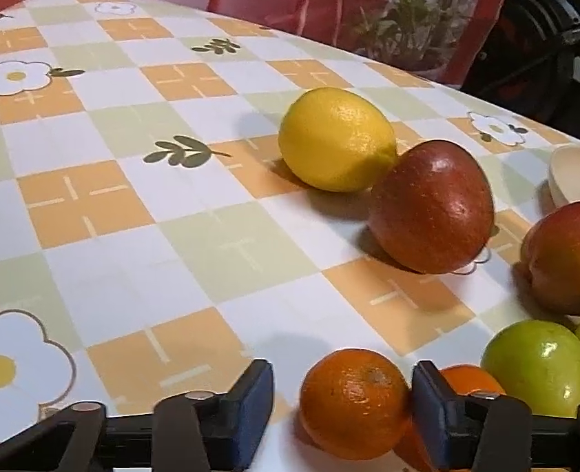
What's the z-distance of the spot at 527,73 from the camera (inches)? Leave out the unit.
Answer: 50.3
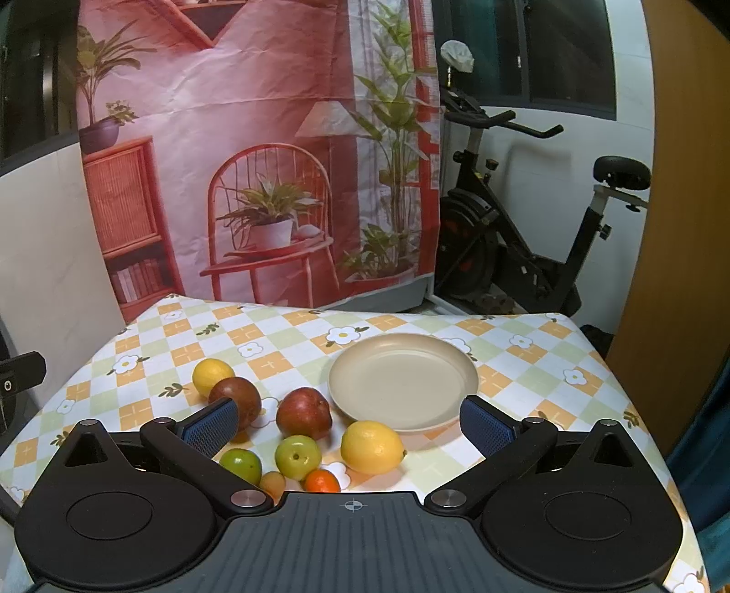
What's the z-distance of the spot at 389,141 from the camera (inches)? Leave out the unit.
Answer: 43.8
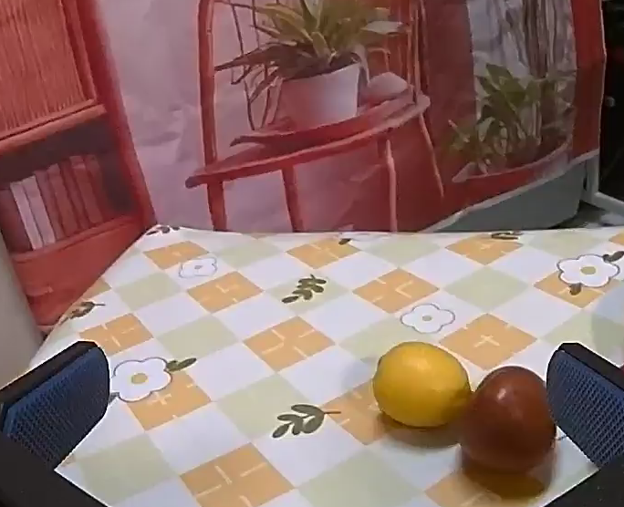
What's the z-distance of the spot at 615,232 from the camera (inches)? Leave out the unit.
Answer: 24.9
